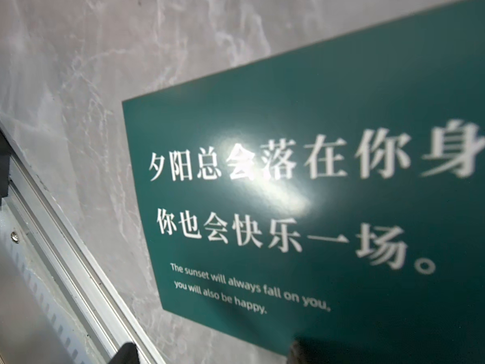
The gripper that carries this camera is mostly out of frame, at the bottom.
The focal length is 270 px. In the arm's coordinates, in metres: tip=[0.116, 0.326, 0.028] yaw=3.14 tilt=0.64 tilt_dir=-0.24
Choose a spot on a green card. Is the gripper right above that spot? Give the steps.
Green card: at (372, 181)
Going straight down, the gripper lands at: (238, 326)
Offset right in the picture ≈ 0.037 m
Offset up in the picture ≈ 0.062 m
Picture right, in the arm's axes = (cos(yaw), sin(yaw)) = (cos(3.14), sin(3.14)) = (-1.000, 0.002)
Picture up, in the arm's axes = (-sin(yaw), cos(yaw)) = (-0.002, -1.000)
Move = offset right * picture right + offset up * picture up = 0.037 * (-1.000, 0.002) + 0.062 * (-0.002, -1.000) = (-0.037, -0.062) m
New position = tip + move = (0.116, 0.326) + (-0.037, -0.062) = (0.079, 0.264) m
Length of the move = sqrt((-0.037)^2 + (-0.062)^2) = 0.072 m
Lined up (within 0.02 m)? 0.072 >= 0.02, so no
